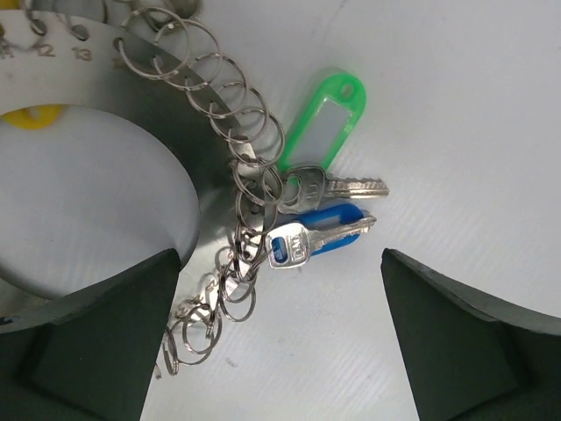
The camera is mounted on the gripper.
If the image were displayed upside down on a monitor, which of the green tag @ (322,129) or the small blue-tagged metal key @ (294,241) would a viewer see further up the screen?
The small blue-tagged metal key
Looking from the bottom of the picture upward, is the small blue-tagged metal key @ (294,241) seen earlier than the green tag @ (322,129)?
Yes
